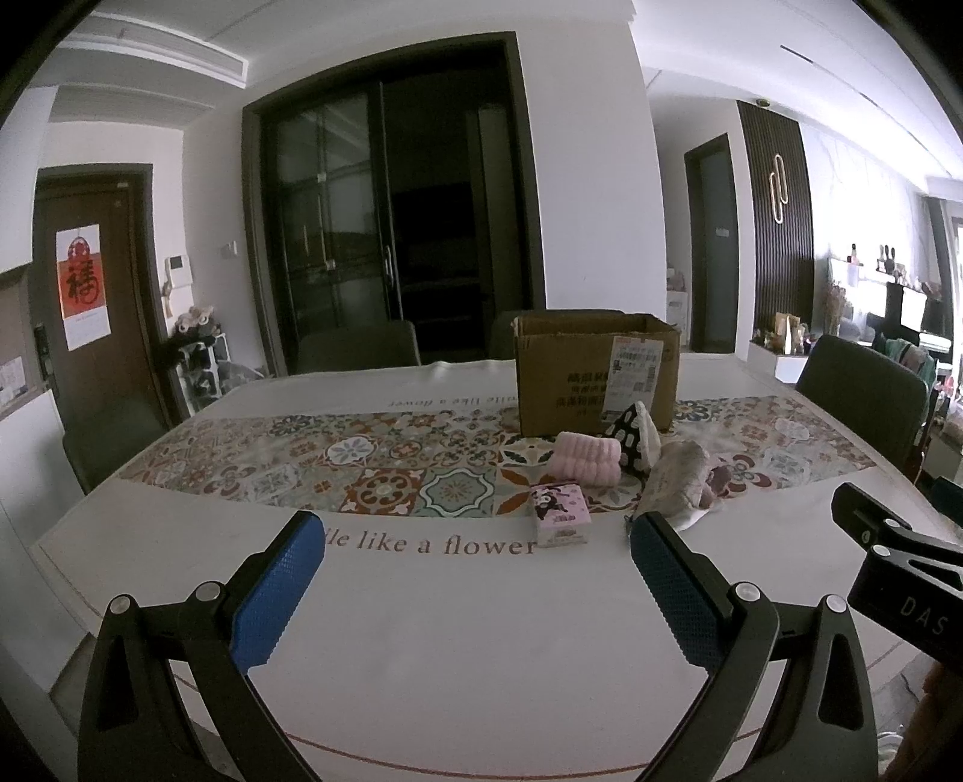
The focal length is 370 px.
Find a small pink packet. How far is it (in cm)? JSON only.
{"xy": [560, 512], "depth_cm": 34.0}
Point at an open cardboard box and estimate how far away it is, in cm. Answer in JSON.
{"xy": [592, 374], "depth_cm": 48.7}
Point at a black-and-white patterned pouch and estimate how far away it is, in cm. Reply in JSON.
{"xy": [632, 437], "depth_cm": 41.6}
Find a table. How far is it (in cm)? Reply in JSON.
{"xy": [452, 631], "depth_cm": 25.6}
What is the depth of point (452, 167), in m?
1.573
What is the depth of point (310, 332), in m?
1.959
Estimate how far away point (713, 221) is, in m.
2.647
